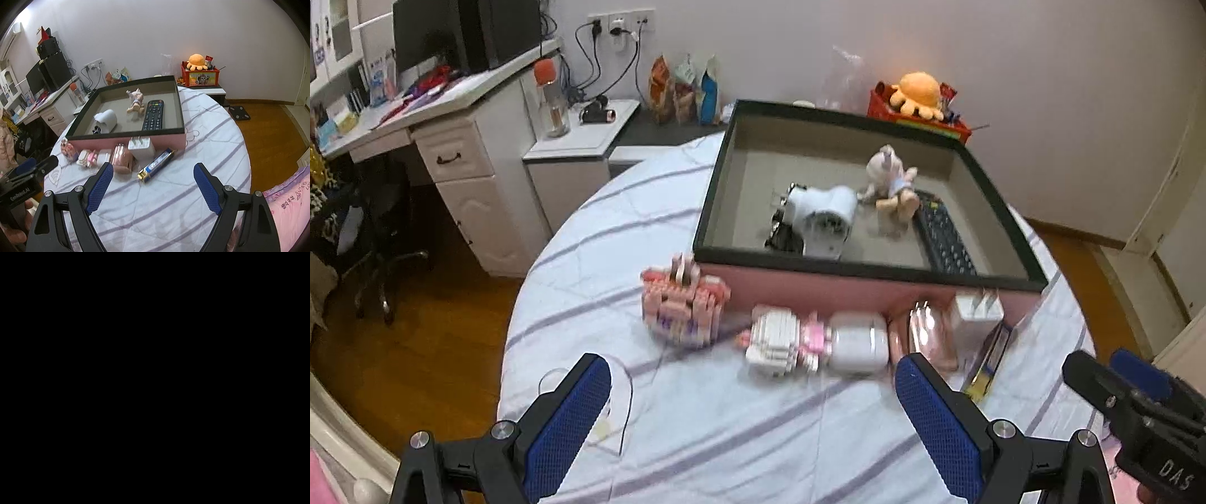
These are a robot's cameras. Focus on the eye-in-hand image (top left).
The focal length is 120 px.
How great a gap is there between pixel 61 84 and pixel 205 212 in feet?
4.527

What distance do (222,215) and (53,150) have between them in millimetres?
456

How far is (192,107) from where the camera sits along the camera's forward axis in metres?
0.309

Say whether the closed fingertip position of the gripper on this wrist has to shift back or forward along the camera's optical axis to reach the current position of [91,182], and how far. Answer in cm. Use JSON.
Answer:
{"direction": "back", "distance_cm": 5.2}

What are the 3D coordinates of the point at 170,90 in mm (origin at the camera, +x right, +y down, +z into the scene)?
(60, -142, 375)

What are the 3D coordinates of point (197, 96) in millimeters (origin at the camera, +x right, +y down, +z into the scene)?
(135, -110, 338)

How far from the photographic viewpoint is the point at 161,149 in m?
0.238

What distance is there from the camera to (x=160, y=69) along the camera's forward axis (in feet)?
3.570

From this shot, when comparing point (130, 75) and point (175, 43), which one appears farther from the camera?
point (130, 75)

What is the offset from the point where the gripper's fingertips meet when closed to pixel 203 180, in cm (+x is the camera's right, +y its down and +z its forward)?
(4.1, 0.3, -4.2)

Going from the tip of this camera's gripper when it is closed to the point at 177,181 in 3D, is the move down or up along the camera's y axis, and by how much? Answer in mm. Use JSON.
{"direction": "down", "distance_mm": 47}

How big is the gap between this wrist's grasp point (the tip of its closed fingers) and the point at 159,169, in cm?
8.9

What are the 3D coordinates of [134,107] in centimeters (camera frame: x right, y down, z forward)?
(-4.5, -6.5, 29.3)

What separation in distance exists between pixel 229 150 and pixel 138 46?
3.753ft

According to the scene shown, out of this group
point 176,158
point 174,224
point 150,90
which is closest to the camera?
point 174,224

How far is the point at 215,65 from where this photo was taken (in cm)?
99.0

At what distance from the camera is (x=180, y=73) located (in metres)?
1.100

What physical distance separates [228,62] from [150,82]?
1.168 m

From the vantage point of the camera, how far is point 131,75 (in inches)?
45.00

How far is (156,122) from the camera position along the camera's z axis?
0.270 m

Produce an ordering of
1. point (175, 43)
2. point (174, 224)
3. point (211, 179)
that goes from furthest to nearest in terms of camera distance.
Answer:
point (175, 43) → point (174, 224) → point (211, 179)

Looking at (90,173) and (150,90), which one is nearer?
(90,173)

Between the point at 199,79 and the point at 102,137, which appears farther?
the point at 199,79

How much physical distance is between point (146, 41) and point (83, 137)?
1.076 metres

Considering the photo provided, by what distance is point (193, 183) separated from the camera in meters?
0.182

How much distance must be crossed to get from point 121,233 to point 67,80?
1388mm

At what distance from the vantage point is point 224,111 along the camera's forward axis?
11.11 inches
